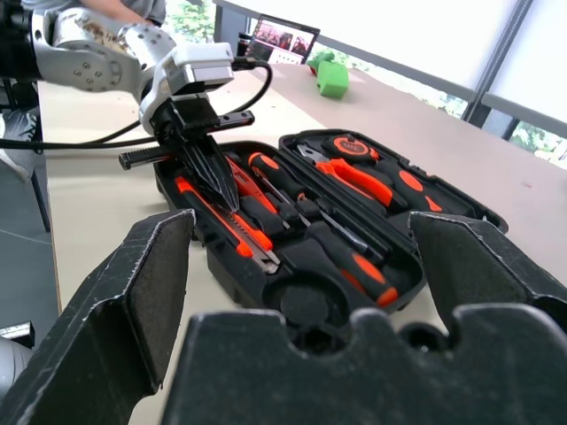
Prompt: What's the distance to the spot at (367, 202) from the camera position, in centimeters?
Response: 33.5 centimeters

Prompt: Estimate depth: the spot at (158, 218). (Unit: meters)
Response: 0.083 meters

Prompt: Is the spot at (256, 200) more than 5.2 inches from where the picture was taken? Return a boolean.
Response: True

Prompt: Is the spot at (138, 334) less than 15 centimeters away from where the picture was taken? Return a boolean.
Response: True

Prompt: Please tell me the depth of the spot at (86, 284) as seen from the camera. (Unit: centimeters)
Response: 6.1 centimeters

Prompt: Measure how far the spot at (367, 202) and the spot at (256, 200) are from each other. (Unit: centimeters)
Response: 10.7 centimeters

